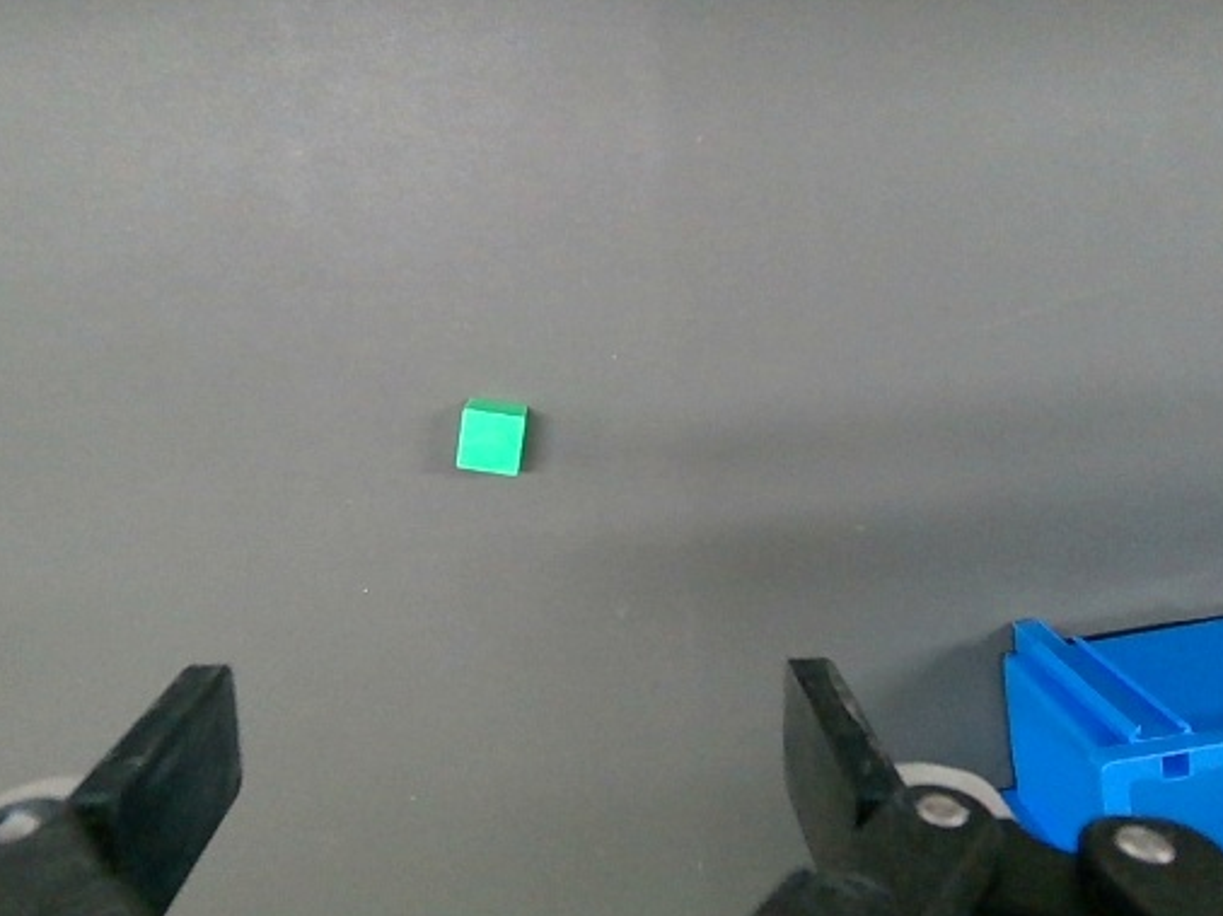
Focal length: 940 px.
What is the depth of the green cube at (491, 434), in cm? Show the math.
True span ~ 4.2 cm
Opposite edges: (487, 471), (496, 401)
Apparent span = sqrt((496 - 487)**2 + (471 - 401)**2) = 71 px
Distance = focal length * true span / apparent span = 940 * 4.2 / 71 = 55.6 cm
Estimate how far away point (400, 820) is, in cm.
60.4
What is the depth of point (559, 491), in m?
0.575
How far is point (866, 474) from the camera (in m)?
0.574
